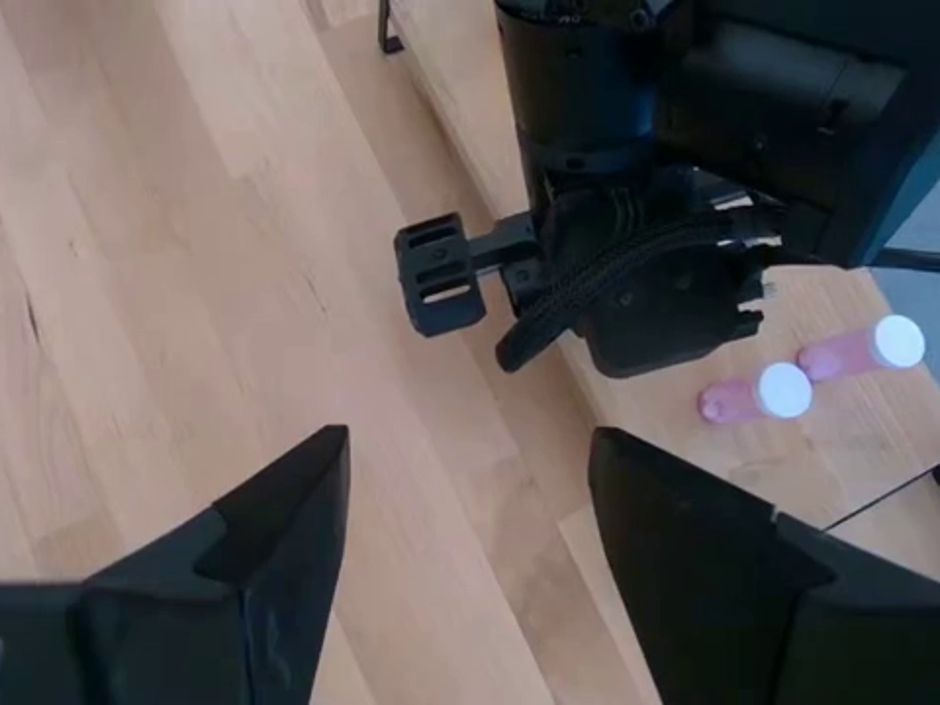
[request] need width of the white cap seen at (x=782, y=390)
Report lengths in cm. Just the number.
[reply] 2.8
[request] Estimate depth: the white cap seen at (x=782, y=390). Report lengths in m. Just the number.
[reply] 0.300
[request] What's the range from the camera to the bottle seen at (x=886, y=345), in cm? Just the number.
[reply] 31.1
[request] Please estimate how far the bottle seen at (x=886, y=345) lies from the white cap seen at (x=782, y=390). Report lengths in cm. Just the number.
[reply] 6.4
